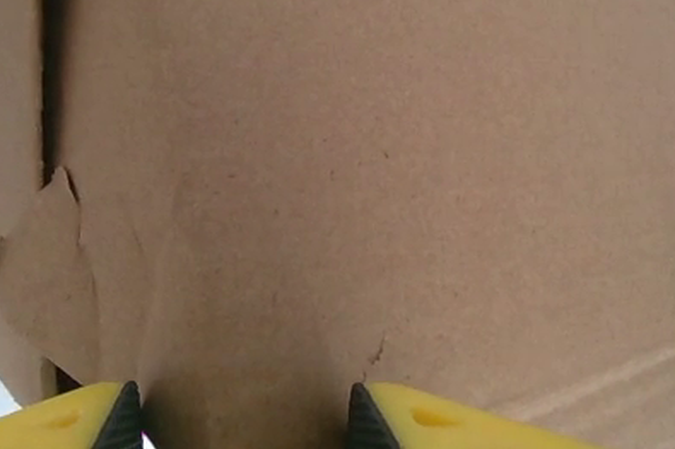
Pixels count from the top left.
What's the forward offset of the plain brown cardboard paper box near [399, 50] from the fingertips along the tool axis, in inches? about 2.2 inches
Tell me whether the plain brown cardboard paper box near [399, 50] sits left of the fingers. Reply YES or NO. NO
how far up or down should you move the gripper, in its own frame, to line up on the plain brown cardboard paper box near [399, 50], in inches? up: 1.4 inches
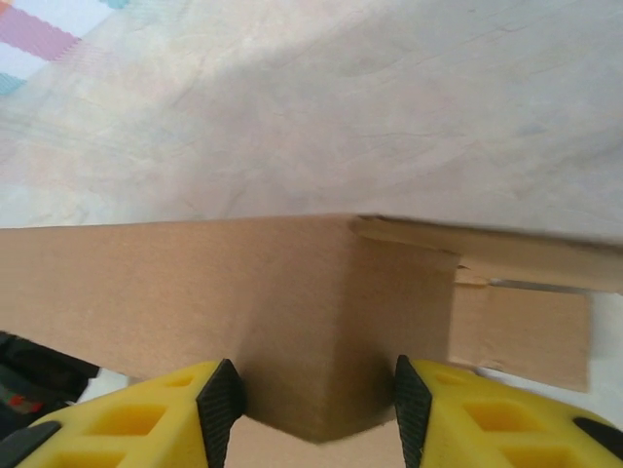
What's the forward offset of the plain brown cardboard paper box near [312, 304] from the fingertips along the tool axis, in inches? about 0.3 inches
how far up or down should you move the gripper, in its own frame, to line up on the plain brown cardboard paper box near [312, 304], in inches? up: 0.7 inches
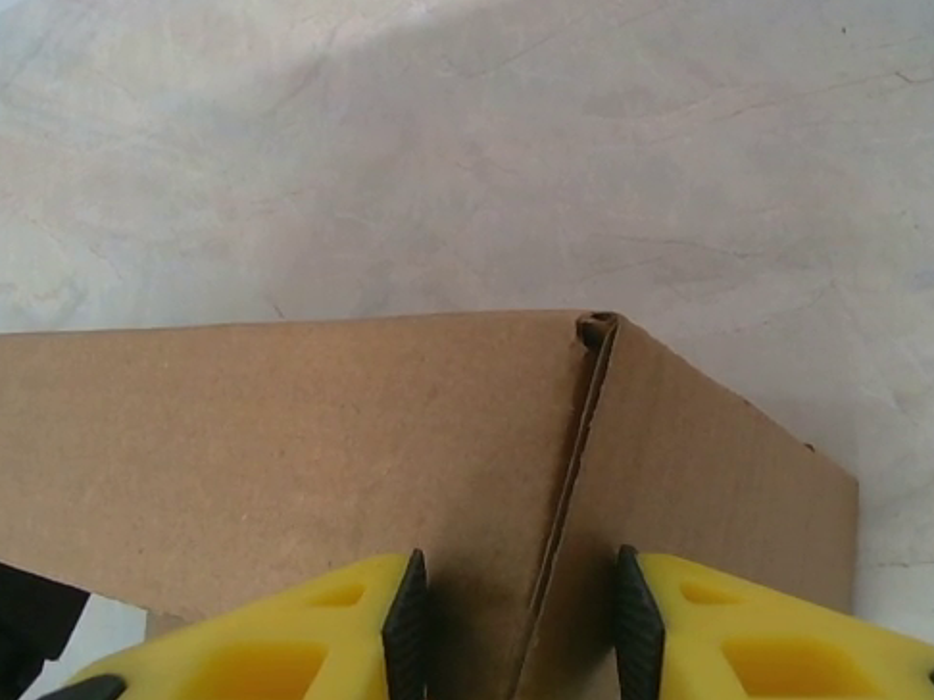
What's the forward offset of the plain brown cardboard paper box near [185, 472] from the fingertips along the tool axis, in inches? about 1.2 inches
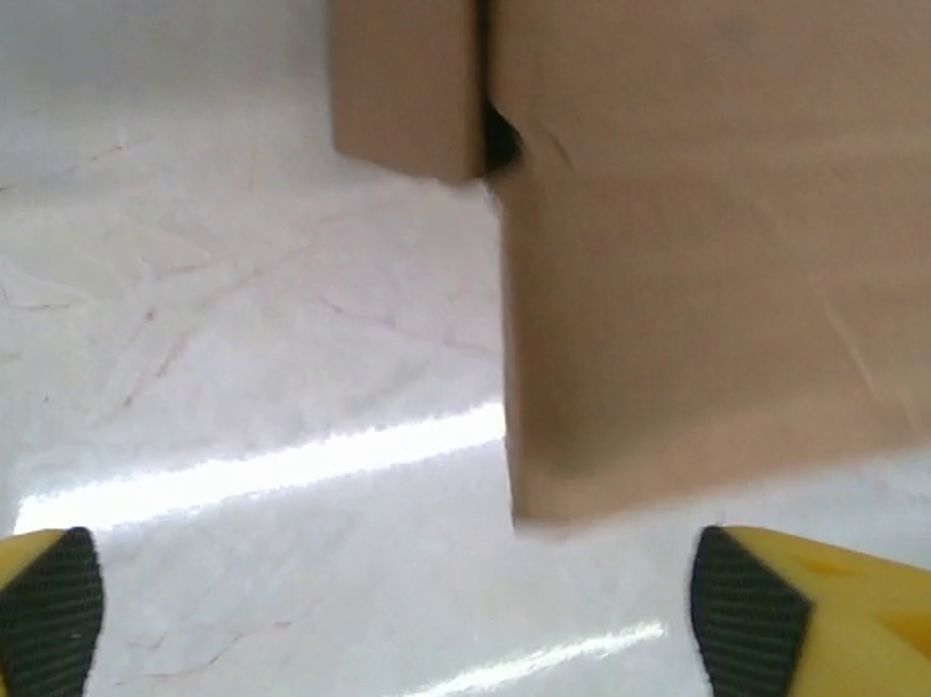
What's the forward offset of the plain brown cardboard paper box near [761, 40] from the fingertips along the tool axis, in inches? about 1.4 inches
